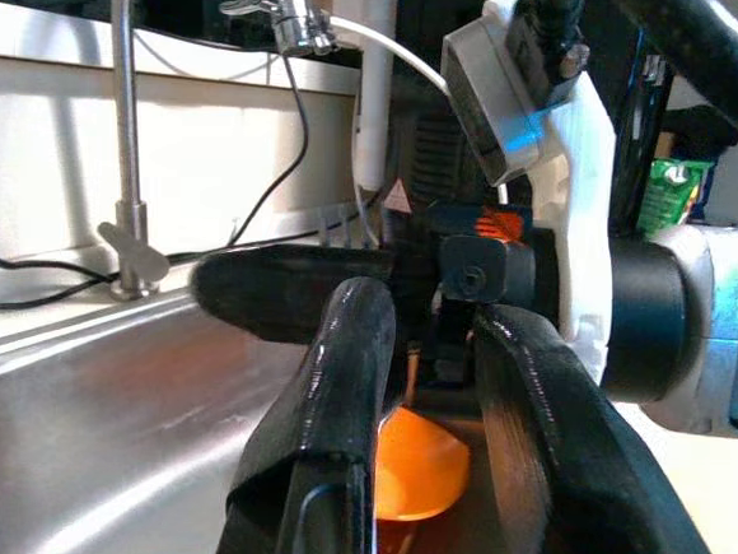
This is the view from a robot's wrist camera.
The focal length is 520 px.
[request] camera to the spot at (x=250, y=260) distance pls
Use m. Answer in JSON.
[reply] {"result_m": 0.148}
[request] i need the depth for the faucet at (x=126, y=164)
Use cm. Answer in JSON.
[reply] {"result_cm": 46.6}
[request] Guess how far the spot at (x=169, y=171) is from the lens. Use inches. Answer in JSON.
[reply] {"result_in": 22.7}
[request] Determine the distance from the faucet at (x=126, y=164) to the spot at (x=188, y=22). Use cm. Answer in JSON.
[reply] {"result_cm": 22.6}
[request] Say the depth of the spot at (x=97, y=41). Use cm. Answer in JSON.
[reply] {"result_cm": 44.7}
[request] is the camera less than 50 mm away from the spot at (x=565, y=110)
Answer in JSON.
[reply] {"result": false}
